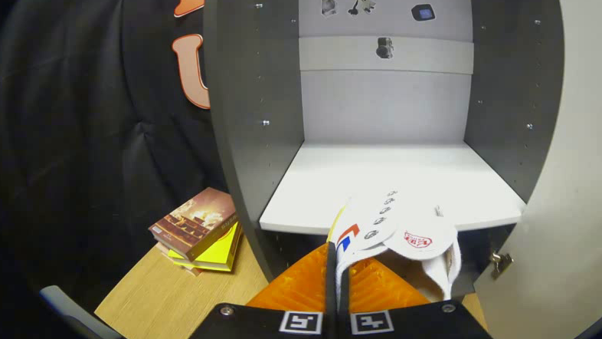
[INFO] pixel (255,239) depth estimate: 11.4 inches
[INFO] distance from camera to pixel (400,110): 17.7 inches
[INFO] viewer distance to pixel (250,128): 10.5 inches
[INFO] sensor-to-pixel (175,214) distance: 22.7 inches
